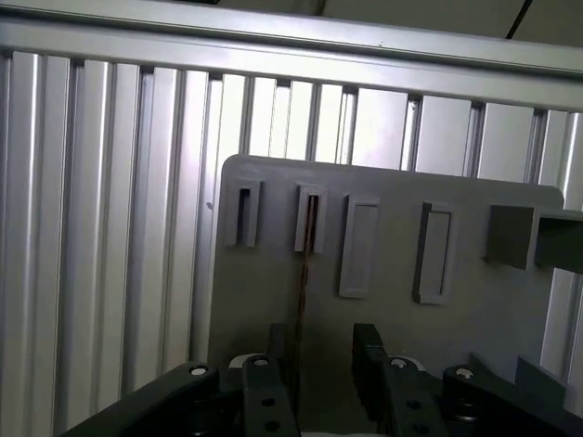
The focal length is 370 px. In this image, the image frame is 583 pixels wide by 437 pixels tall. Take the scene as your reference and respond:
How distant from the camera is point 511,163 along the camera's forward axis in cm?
22.4

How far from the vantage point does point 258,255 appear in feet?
0.700

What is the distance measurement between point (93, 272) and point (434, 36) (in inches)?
9.73

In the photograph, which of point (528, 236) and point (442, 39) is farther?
point (442, 39)

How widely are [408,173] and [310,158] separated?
58mm

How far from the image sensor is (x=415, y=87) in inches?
8.61

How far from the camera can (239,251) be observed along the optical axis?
0.213 m

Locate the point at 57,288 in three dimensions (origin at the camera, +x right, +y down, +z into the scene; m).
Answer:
(-0.140, 0.042, 0.217)

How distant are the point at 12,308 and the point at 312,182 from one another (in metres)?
0.195

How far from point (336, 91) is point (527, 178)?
0.131 m

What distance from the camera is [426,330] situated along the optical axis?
221 millimetres

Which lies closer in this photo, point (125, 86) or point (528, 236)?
point (528, 236)

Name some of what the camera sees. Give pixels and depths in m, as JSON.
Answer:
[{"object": "grey moulded tray", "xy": [513, 304], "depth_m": 0.224}, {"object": "ribbed aluminium desk", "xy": [106, 230], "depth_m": 0.217}]

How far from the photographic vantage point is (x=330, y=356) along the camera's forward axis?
219 millimetres

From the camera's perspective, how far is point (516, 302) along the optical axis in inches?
8.82

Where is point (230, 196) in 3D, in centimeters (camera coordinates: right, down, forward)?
(-3.2, -1.2, 19.5)

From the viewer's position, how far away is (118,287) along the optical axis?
219 millimetres
